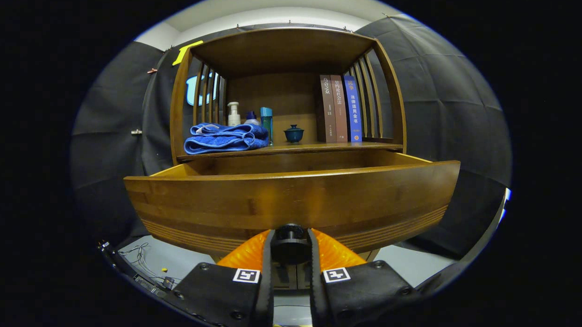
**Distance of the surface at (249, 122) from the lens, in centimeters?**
About 51.0 cm.

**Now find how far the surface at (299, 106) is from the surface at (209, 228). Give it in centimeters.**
I'd say 60.0 cm.

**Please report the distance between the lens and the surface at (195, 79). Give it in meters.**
About 0.812 m from the camera.

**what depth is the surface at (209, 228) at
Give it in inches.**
Its depth is about 5.6 in.

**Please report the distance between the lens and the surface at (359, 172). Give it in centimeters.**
Around 13.4 cm.

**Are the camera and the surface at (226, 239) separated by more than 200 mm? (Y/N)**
N

